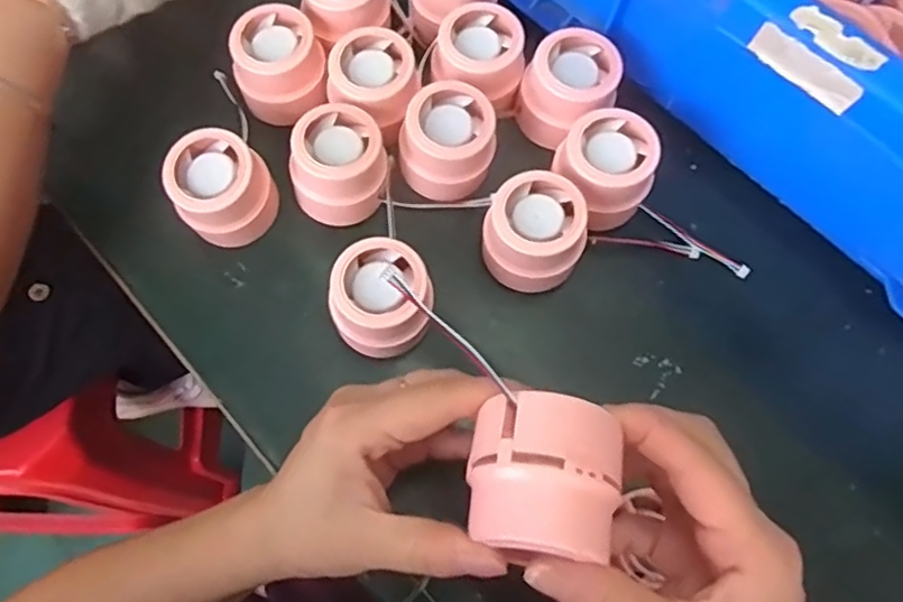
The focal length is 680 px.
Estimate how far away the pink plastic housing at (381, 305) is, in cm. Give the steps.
Opposite edges: (379, 236), (379, 358)
Real size ~ 6.4 cm
Apparent size = 358 - 236 = 122 px
Depth = focal length * real size / apparent size = 680 * 6.4 / 122 = 35.7 cm
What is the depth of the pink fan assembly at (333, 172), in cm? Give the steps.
Opposite edges: (339, 102), (339, 227)
Real size ~ 7.0 cm
Apparent size = 227 - 102 = 125 px
Depth = focal length * real size / apparent size = 680 * 7.0 / 125 = 38.1 cm
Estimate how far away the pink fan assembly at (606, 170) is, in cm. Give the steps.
Opposite edges: (604, 108), (604, 231)
Real size ~ 6.9 cm
Apparent size = 231 - 108 = 123 px
Depth = focal length * real size / apparent size = 680 * 6.9 / 123 = 38.1 cm
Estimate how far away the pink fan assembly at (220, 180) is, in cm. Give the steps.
Opposite edges: (175, 142), (266, 232)
Real size ~ 7.1 cm
Apparent size = sqrt((266 - 175)**2 + (232 - 142)**2) = 128 px
Depth = focal length * real size / apparent size = 680 * 7.1 / 128 = 37.7 cm
